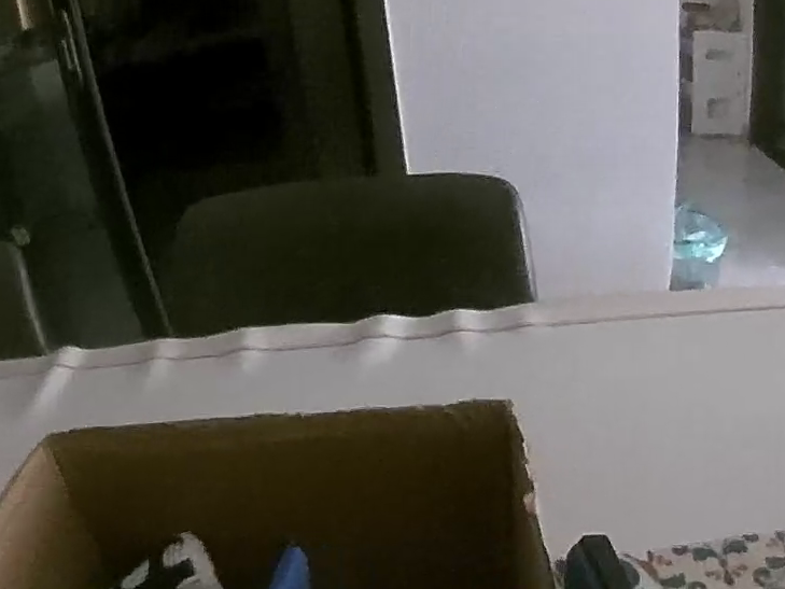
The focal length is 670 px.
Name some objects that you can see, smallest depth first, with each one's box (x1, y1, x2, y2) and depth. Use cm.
dark chair: [167, 173, 535, 336], 63.4 cm
teal trash bag: [671, 205, 728, 290], 170.4 cm
white storage drawer: [686, 30, 747, 135], 299.0 cm

